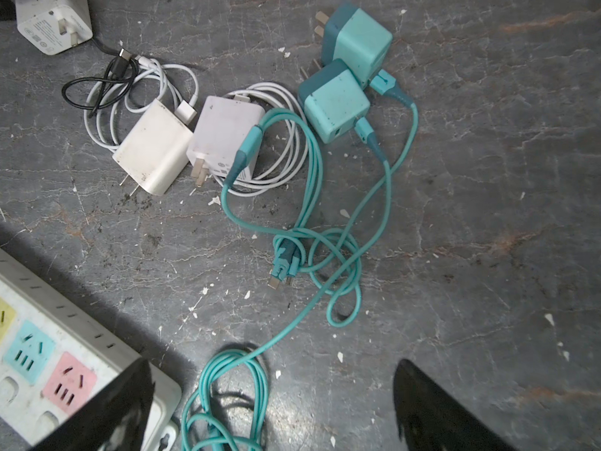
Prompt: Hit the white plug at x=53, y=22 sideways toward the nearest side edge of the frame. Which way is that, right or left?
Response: left

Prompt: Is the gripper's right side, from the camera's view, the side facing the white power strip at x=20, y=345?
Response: no

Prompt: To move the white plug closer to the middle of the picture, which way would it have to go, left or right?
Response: right

